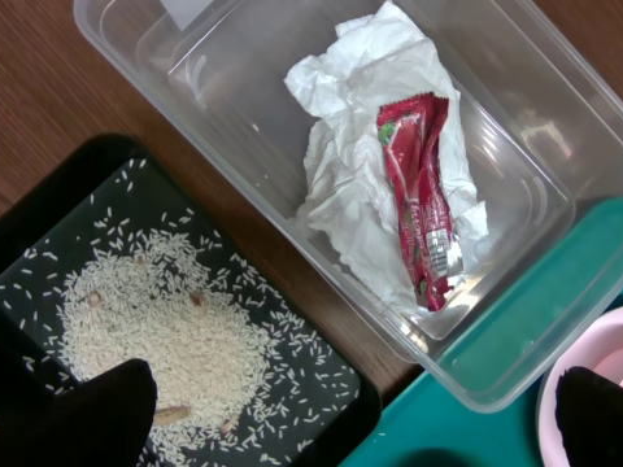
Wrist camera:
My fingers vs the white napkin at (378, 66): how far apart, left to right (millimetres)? Right 14 mm.
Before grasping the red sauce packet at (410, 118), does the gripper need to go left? No.
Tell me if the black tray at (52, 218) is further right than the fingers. No.
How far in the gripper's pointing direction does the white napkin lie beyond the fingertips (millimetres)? 242 mm.
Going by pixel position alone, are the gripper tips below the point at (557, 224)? Yes.
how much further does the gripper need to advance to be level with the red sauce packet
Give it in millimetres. 206 mm.
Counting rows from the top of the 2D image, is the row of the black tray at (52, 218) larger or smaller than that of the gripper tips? Smaller.
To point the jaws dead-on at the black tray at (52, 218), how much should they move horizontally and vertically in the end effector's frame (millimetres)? Left 220 mm, then down 49 mm.
